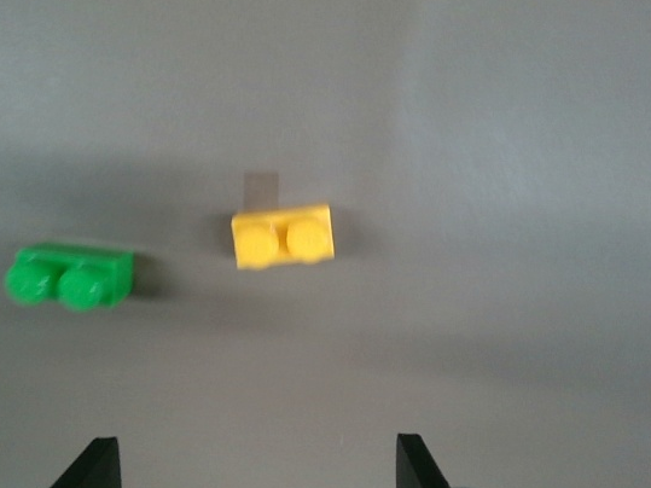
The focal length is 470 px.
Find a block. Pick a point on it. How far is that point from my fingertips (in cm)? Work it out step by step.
Where the fingertips would meet: pixel (260, 444), depth: about 16.4 cm
Block: pixel (295, 234), depth: about 30.1 cm
Ahead = object depth - fingertip depth = 30.1 - 16.4 = 13.7 cm
Right of the fingertips: about 1.4 cm
Down from the fingertips: about -8.3 cm
Straight-line distance = sqrt(ahead^2 + right^2 + down^2) = sqrt(13.7^2 + 1.4^2 + (-8.3)^2) = 16.1 cm
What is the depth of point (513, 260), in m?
0.347
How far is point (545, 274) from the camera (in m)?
0.350
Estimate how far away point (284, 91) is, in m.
0.317
